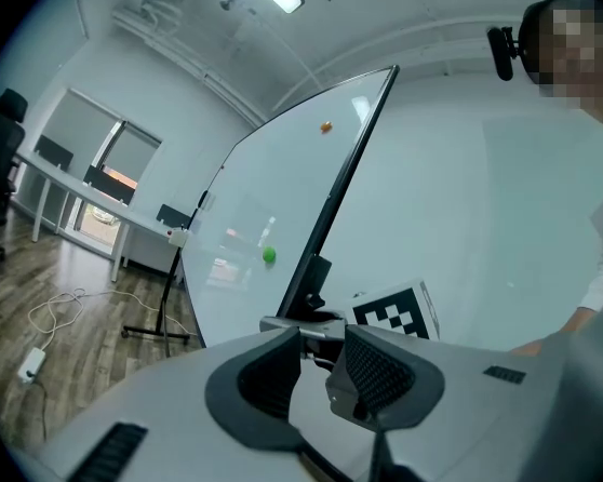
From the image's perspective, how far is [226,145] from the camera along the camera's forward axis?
230.8 centimetres

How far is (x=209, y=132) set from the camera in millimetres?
2101

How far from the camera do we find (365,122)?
280 millimetres

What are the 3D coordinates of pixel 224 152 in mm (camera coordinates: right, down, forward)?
(-1227, -1380, 2317)

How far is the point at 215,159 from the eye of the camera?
89.33 inches

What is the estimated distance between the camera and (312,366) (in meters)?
0.776

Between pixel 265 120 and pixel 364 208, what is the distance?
7.708 ft

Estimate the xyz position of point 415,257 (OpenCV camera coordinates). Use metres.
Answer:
(0.541, 0.077, 0.666)

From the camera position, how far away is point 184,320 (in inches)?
57.32

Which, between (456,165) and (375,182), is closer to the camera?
(456,165)

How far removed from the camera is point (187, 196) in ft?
6.986

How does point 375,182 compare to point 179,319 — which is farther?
point 179,319

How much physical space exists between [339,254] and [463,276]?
0.666 metres

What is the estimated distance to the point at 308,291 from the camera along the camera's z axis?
0.671ft

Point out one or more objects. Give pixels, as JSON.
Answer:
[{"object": "whiteboard", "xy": [264, 219]}]

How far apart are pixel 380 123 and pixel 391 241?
1210 millimetres

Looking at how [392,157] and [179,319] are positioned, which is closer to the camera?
[392,157]

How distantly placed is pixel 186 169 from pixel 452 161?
293.4 cm
